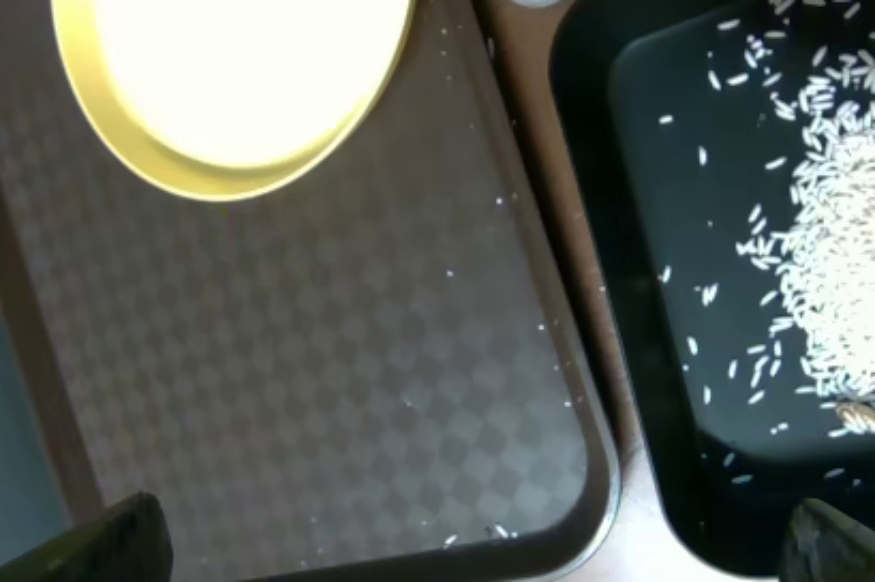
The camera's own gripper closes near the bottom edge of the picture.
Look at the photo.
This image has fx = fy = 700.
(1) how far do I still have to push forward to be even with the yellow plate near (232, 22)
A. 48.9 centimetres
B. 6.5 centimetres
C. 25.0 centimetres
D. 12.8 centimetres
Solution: C
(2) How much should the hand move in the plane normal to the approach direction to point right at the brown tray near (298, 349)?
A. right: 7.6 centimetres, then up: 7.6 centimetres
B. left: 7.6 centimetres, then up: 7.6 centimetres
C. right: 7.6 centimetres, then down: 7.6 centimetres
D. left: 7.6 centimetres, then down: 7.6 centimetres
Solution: D
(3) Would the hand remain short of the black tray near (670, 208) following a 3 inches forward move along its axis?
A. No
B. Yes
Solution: B
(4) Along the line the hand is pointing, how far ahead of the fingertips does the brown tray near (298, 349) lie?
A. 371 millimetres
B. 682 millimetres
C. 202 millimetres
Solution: C
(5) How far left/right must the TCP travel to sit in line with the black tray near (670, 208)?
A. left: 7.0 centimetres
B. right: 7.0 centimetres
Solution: B
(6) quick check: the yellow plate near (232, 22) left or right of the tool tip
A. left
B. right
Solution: A
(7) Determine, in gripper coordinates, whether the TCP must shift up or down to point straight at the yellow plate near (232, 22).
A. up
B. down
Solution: A
